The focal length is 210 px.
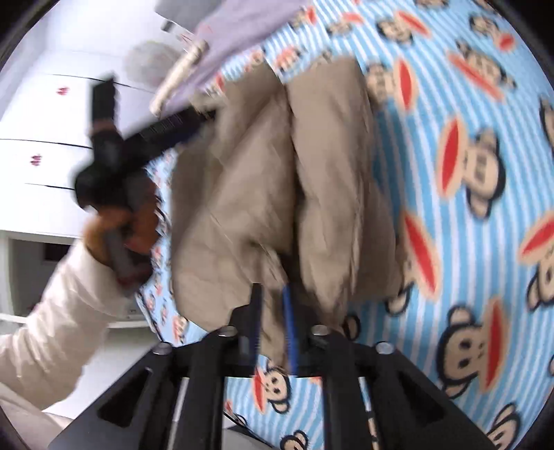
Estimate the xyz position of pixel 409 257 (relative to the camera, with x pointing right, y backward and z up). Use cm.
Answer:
(9.4, -12.3, -1.4)

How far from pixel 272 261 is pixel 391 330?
0.097 m

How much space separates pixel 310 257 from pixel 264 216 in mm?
36

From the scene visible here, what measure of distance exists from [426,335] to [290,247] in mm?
110

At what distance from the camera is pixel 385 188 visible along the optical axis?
140 millimetres

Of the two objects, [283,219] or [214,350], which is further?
[283,219]

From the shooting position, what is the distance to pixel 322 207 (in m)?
0.113

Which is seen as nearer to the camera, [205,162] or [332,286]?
[332,286]

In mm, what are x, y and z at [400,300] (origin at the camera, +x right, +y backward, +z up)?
(88, -122, -44)

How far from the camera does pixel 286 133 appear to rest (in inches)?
5.00

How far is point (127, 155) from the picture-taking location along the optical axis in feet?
0.399

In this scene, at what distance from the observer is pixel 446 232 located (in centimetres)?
10.6

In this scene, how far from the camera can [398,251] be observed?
0.130 meters

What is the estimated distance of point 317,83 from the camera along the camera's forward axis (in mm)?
112

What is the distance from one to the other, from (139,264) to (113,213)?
0.172ft

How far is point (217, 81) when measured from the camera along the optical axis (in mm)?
417

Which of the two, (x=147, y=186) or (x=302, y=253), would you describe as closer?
(x=302, y=253)

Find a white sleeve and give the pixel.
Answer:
[58, 311]

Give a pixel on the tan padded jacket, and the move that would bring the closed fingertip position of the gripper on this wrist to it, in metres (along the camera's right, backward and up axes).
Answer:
(277, 180), offset (0.002, 0.000, 0.071)
